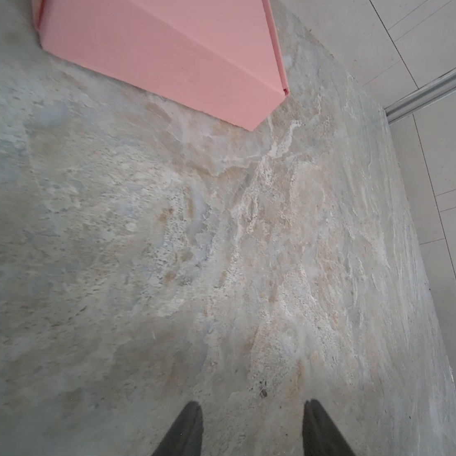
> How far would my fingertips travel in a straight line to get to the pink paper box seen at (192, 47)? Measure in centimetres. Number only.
16.9
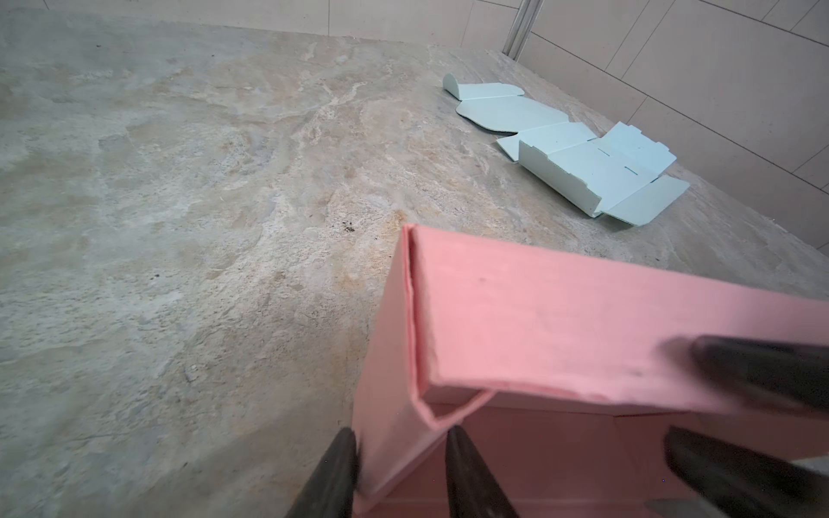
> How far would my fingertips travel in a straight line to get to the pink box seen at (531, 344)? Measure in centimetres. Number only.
5.8
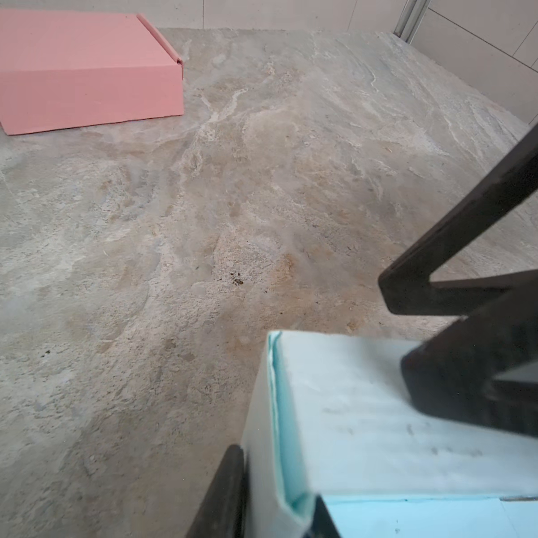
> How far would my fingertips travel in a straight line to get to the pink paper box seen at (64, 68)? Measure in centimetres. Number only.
28.9
